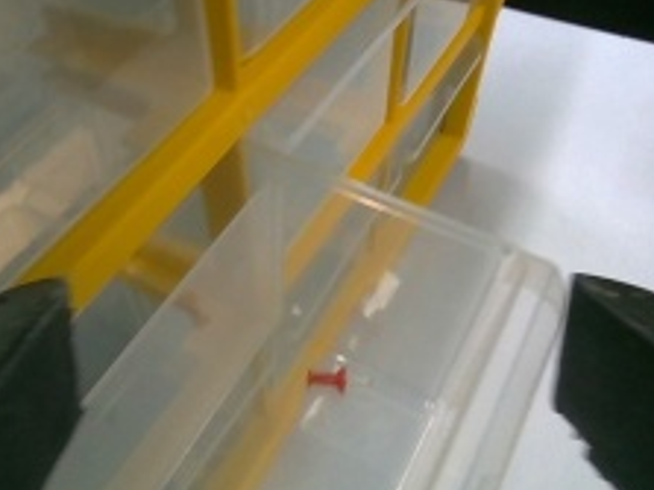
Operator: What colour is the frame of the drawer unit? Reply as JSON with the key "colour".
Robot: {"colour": "yellow"}
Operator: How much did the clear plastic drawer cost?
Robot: I can't tell from the photo.
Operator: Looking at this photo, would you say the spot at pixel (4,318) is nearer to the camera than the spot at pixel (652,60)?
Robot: yep
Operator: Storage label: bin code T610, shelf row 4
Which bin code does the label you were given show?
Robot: Bin code T610
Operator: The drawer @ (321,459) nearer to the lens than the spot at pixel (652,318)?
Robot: nope
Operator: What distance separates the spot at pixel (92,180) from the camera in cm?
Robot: 13.0cm
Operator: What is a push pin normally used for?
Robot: A push pin is normally used to fasten paper or other light items to a board or wall.
